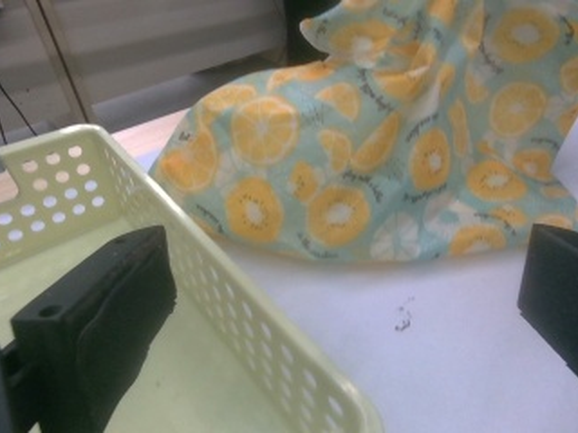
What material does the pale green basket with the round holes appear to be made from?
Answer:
It seems to be made of plastic.
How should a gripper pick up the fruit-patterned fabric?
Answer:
Pinch a fold gently and lift slowly.
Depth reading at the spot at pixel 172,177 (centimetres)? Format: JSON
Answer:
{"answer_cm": 28.5}
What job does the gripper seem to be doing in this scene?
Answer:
It seems to be handling a piece of fabric, perhaps to put it in the basket.
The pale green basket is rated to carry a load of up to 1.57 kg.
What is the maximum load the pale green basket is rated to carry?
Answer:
1.57 kg
